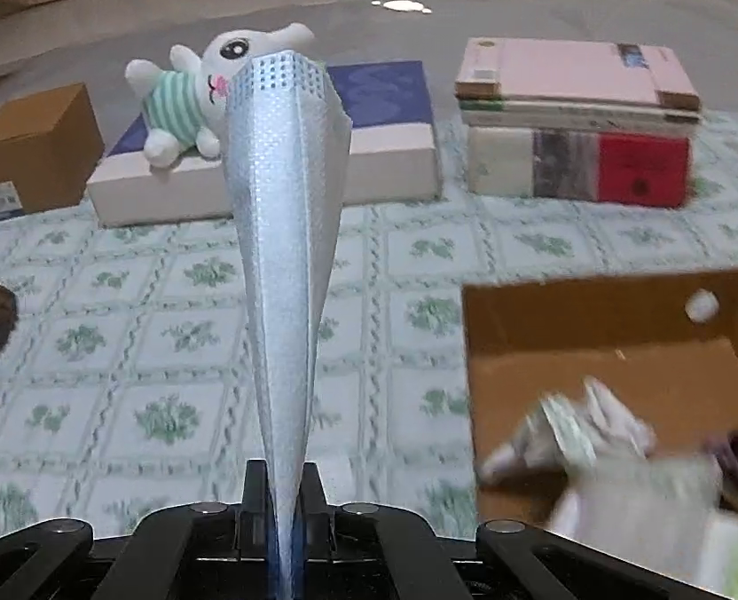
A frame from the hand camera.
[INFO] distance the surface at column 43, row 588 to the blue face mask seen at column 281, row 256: 2.8 inches
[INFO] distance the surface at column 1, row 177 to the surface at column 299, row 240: 27.7 inches
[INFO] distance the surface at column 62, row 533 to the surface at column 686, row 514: 9.0 inches
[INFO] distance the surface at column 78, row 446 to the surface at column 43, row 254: 11.4 inches
